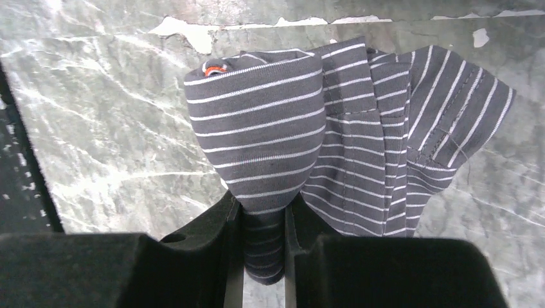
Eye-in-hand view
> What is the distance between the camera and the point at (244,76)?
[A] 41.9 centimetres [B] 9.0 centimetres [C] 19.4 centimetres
[B]
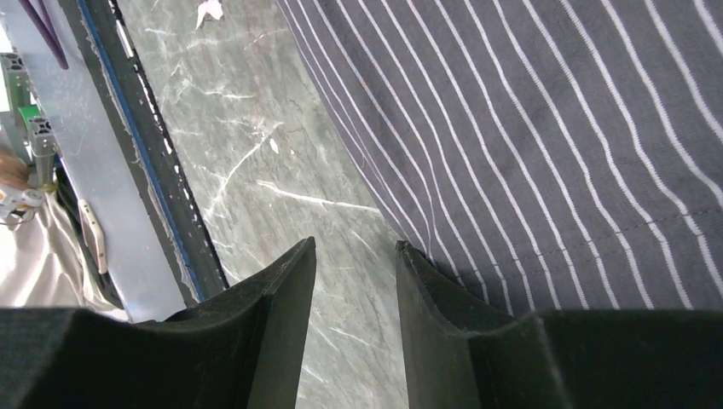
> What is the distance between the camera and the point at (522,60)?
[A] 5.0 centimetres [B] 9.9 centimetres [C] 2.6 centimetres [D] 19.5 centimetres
[B]
